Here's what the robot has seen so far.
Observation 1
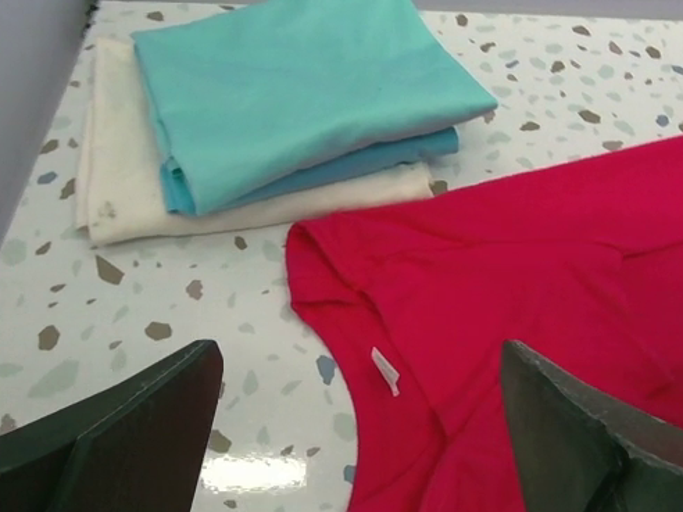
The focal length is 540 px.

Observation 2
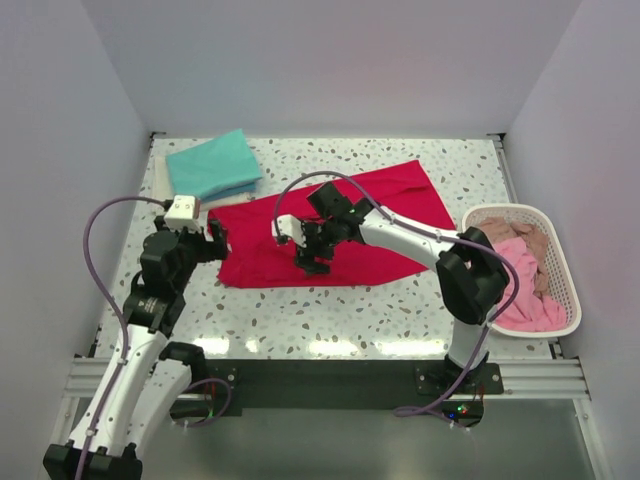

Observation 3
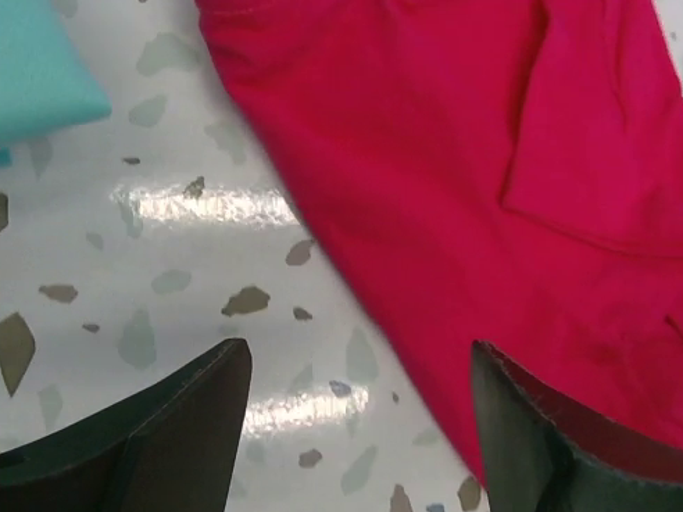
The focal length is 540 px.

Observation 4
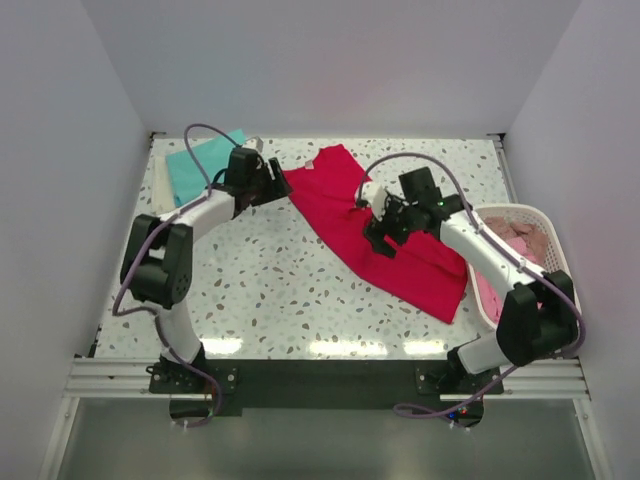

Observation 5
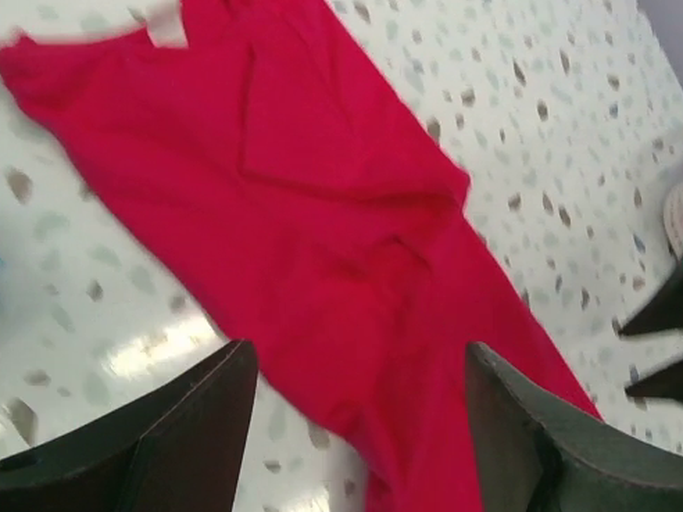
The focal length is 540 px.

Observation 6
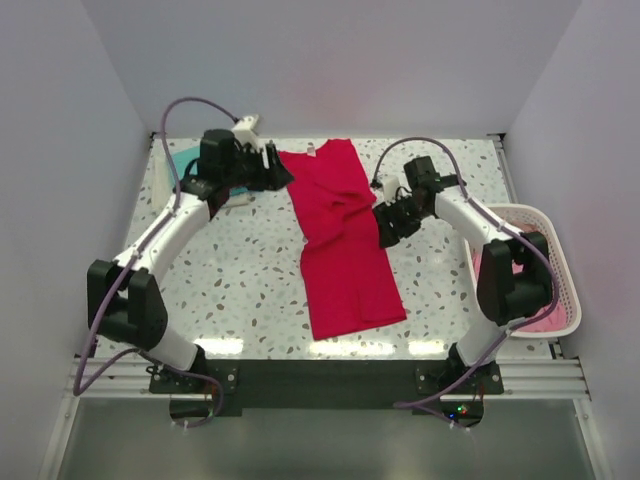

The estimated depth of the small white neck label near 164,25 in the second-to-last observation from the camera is 40.5 cm.
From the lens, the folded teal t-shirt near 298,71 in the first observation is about 42.1 cm away.
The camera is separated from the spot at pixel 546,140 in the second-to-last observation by 52.5 cm.
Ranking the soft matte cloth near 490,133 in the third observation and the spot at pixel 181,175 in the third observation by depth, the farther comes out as the soft matte cloth near 490,133 in the third observation.
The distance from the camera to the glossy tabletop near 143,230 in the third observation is 20.2 cm.
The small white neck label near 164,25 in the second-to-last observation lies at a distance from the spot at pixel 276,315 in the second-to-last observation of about 22.7 cm.
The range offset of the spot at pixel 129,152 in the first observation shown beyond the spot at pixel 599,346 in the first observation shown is 6.7 cm.
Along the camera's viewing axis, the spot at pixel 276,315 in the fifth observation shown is 37.5 cm out.
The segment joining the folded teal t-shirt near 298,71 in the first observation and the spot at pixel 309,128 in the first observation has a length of 7.5 cm.
